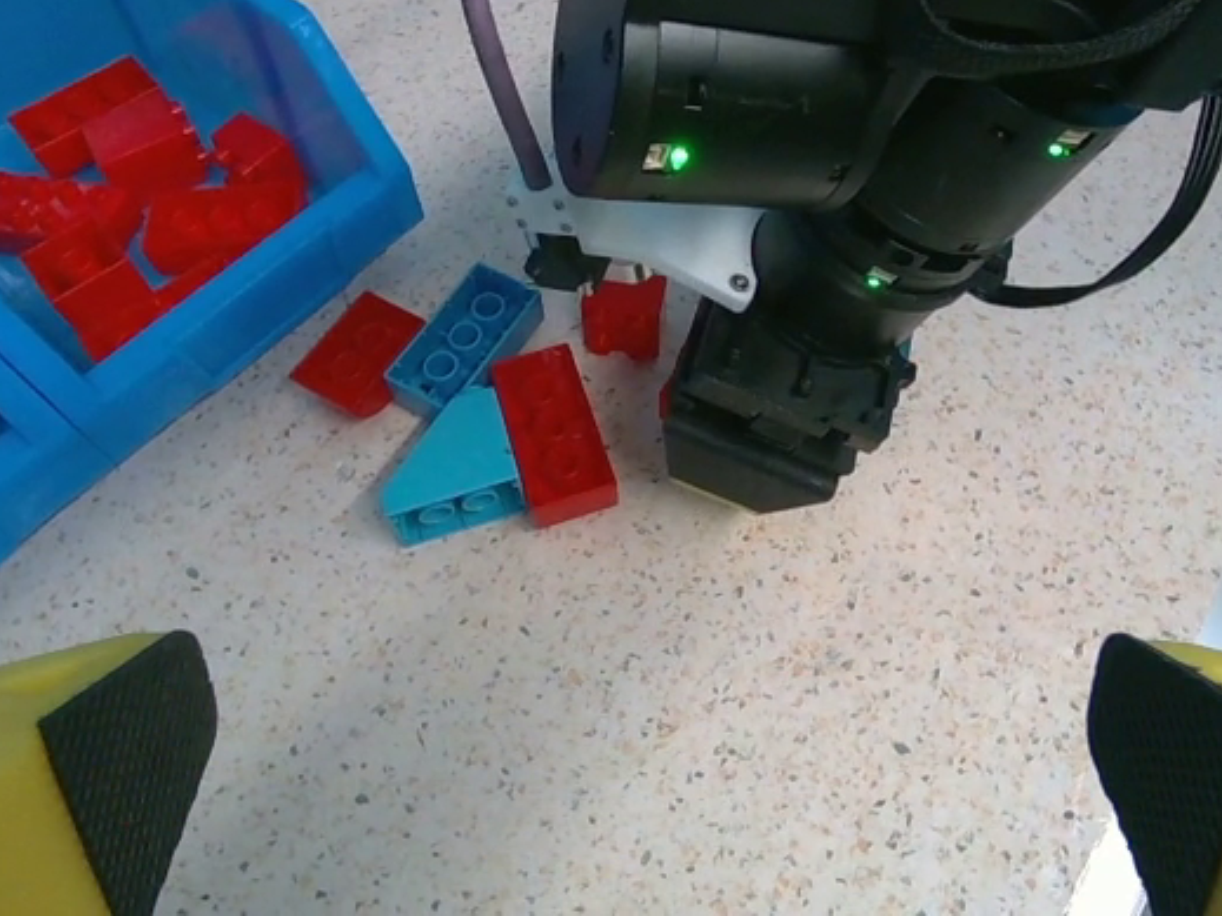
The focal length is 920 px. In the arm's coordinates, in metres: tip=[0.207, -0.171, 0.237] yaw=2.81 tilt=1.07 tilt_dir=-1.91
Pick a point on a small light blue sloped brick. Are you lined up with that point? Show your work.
Small light blue sloped brick: pixel (457, 481)
Going straight down, the gripper lands at: (651, 872)
Offset right in the picture ≈ -0.068 m
Offset up in the picture ≈ 0.117 m
Picture right, in the arm's axes = (cos(yaw), sin(yaw)) = (cos(2.81), sin(2.81)) = (-0.946, 0.326)
Picture up, in the arm's axes = (-sin(yaw), cos(yaw)) = (-0.326, -0.946)
Move = offset right × picture right + offset up × picture up = -0.068 × (-0.946, 0.326) + 0.117 × (-0.326, -0.946) = (0.026, -0.133) m
New position = tip + move = (0.207, -0.171) + (0.026, -0.133) = (0.233, -0.304) m
Distance to move = √(0.026² + (-0.133)²) = 0.136 m
Lined up (within 0.02 m)? 0.136 ≥ 0.02, so no
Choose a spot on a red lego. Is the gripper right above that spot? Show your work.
Red lego: pixel (568, 474)
Going straight down, the gripper lands at: (651, 872)
Offset right in the picture ≈ -0.030 m
Offset up in the picture ≈ 0.124 m
Picture right, in the arm's axes = (cos(yaw), sin(yaw)) = (cos(2.81), sin(2.81)) = (-0.946, 0.326)
Picture up, in the arm's axes = (-sin(yaw), cos(yaw)) = (-0.326, -0.946)
Move = offset right × picture right + offset up × picture up = -0.030 × (-0.946, 0.326) + 0.124 × (-0.326, -0.946) = (-0.012, -0.127) m
New position = tip + move = (0.207, -0.171) + (-0.012, -0.127) = (0.195, -0.298) m
Distance to move = √((-0.012)² + (-0.127)²) = 0.128 m
Lined up (within 0.02 m)? 0.128 ≥ 0.02, so no
